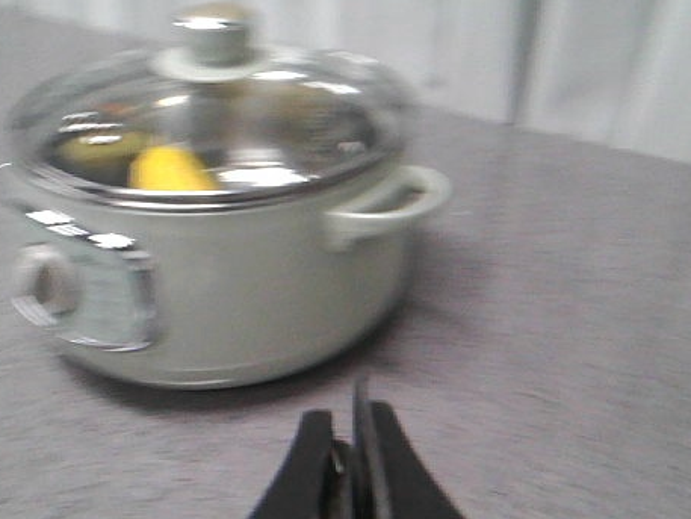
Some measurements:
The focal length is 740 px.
**i need the depth for the pot**
14.3 inches

**Please work out how wide the pot is.**
10.1 inches

